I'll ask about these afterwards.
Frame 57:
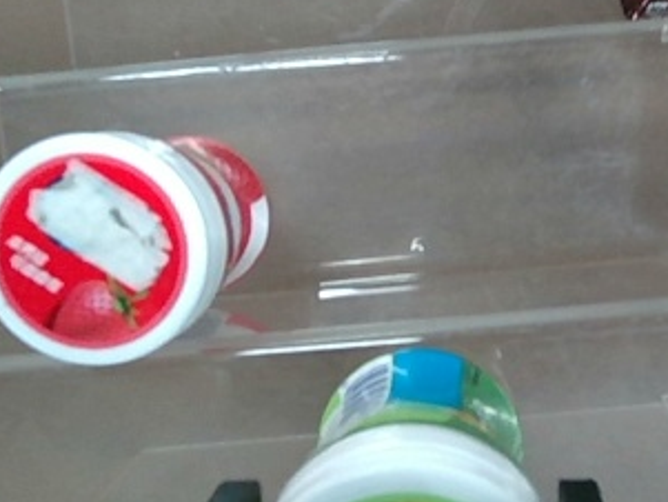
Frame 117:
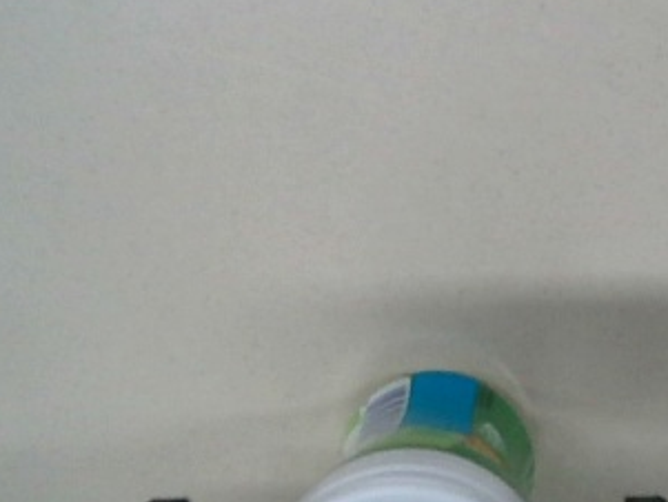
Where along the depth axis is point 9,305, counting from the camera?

25.0 centimeters

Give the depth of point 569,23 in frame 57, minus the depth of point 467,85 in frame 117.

13.0 centimeters

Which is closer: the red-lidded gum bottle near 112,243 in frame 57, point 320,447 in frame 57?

Point 320,447 in frame 57

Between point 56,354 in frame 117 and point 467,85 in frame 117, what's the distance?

13.4 centimeters

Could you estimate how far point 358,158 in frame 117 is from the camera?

22.7 centimeters

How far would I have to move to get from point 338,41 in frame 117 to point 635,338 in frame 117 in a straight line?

11.1 centimeters

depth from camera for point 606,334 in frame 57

22.0 centimeters

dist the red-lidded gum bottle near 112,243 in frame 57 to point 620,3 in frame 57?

24.3 centimeters

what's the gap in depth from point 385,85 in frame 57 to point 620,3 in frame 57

6.7 centimeters

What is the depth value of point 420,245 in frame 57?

28.7 centimeters

